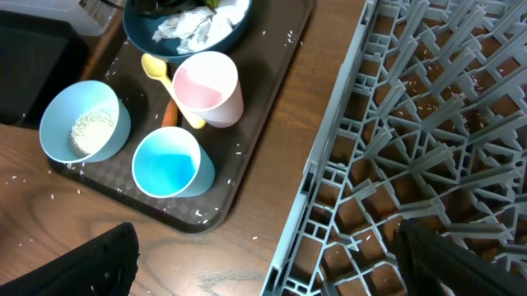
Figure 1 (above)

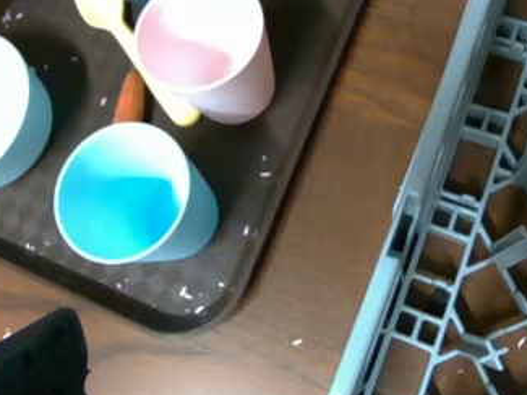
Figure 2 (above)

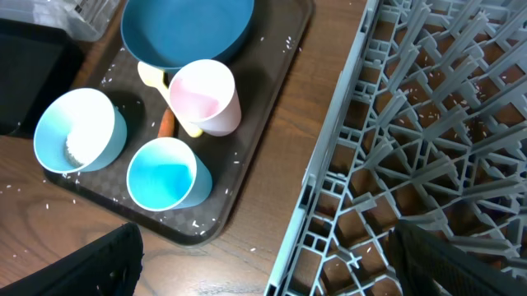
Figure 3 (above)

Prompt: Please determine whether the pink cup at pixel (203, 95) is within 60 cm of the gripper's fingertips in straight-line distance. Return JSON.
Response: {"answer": true}

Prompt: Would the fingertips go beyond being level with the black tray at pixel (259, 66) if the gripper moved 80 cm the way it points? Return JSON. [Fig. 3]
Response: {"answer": true}

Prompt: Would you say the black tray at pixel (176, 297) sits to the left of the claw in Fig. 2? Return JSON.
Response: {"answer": true}

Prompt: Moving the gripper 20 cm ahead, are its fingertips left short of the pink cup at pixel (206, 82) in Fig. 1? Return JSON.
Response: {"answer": true}

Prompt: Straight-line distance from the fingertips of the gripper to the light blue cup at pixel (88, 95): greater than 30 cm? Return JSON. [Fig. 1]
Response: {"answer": true}

